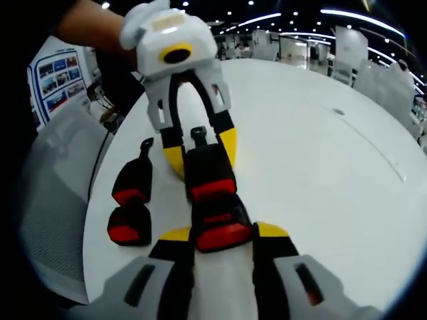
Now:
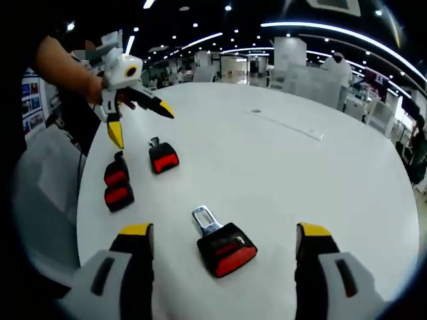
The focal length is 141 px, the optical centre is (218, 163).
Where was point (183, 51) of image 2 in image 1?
[240, 28]
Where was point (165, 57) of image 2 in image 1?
[221, 32]
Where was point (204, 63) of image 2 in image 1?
[263, 42]
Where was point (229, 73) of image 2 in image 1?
[289, 56]
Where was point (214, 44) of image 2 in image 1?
[272, 24]
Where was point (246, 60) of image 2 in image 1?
[306, 45]
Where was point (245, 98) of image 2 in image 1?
[318, 87]
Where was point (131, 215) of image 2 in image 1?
hidden
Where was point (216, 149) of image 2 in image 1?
[296, 172]
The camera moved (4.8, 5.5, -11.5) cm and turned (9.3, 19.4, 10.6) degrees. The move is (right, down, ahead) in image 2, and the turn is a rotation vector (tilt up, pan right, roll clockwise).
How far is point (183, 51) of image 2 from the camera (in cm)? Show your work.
Same point in image 1: (240, 28)
Lens distortion: too large to triangulate
Depth by eye ≈ 477.0 cm
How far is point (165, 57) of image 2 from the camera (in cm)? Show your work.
Same point in image 1: (221, 32)
Lens distortion: too large to triangulate
Depth by eye ≈ 481.9 cm
